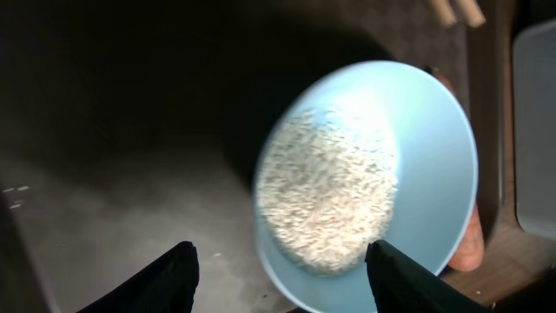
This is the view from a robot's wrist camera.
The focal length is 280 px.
### How long is a straight line from the fingertips to the light-blue bowl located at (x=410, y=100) (cm)? Use a full sentence.
Measured at the fingertips, my distance to the light-blue bowl is 10.3 centimeters.

